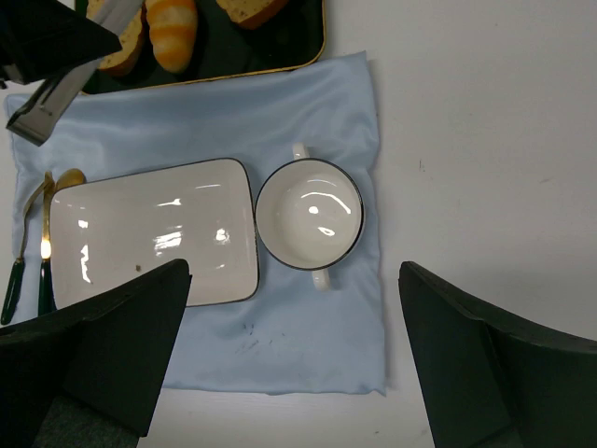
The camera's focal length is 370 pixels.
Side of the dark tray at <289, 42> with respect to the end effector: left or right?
left
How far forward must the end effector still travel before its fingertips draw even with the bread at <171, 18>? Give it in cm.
35.5
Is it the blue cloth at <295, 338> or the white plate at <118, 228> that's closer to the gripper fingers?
blue cloth
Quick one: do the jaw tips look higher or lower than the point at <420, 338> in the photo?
higher
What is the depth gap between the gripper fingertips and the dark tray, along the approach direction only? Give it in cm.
34.2
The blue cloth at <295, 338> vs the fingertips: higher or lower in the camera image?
lower
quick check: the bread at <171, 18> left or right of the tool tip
left
